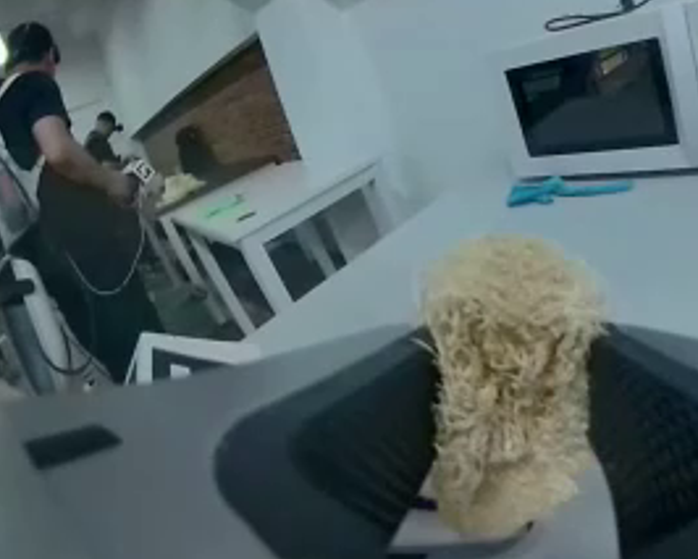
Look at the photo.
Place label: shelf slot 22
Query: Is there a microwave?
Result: Yes, there is.
Query: How far is the point at pixel (507,381) from where the picture was taken?
Result: around 4.3 inches
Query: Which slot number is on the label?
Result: Slot 22
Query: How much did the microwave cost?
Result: I can't tell its price from the photo.
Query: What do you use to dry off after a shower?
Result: A towel
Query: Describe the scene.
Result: A gripper holds a shaggy, cream-colored object above a white surface, with a microwave and a blue item behind it. On the left, a person in dark clothing stands near a white table, and another person is farther back.
